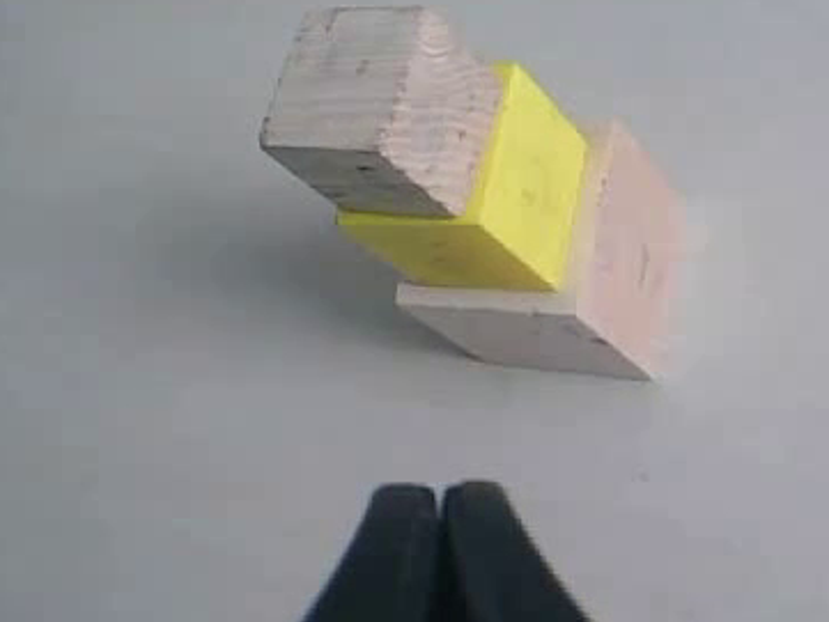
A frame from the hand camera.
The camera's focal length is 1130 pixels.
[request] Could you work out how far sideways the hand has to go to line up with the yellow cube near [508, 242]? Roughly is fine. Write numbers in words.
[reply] Right: twenty-eight millimetres
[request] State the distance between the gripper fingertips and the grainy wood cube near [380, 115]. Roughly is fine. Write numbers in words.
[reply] Two hundred twenty millimetres
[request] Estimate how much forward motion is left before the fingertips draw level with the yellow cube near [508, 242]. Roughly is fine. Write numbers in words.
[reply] Two hundred forty-eight millimetres
